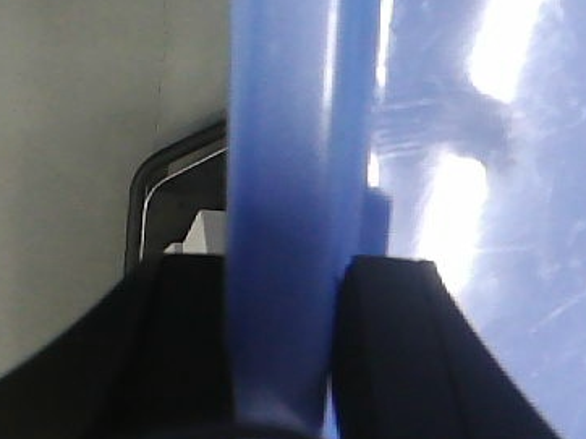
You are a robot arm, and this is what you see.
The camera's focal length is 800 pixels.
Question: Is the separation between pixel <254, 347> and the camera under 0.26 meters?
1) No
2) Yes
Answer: 2

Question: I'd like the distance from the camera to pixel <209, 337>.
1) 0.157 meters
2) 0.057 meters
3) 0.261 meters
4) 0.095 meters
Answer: 4

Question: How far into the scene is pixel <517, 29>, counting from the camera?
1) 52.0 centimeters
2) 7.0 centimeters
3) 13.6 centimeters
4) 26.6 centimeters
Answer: 3

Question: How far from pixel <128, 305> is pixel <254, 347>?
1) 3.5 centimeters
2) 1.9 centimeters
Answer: 2

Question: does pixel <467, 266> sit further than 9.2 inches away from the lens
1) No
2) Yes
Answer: 1

